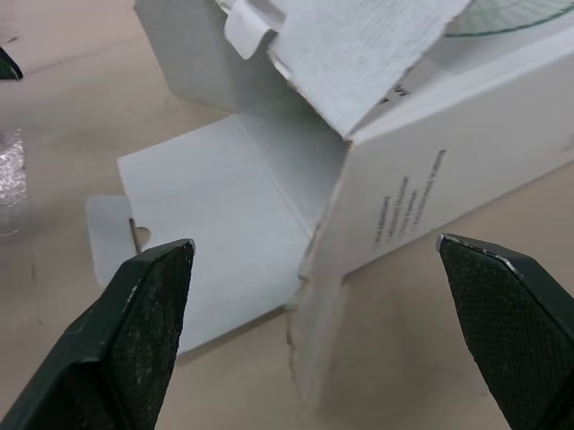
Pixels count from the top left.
(1) Depth of the point at (378, 81) from the viewer? A rough figure will do.
Solution: About 10 cm.
(2) Find the real distance, not the image one, between the point at (528, 28) and the point at (378, 81). A rough figure will do.
Solution: Estimated: 7 cm.
(3) Camera-to-point at (177, 16) range? A rough figure will do.
Solution: Estimated at 21 cm.
(4) Estimate the camera's range to the point at (186, 147). A rough figure will do.
Solution: I'd estimate 23 cm.
(5) Give me the range from the camera to the point at (392, 115). A rough figure will do.
Solution: The camera is 10 cm from the point at (392, 115).
(6) Let me know whether the point at (491, 262) is farther from the camera than 20 cm. Reply YES or NO.
Solution: NO
(7) The point at (528, 28) is how far from the camera? A rough figure will do.
Solution: The camera is 12 cm from the point at (528, 28).
(8) How far does the camera sit from the point at (147, 164)? A rough figure will do.
Solution: Close to 23 cm.
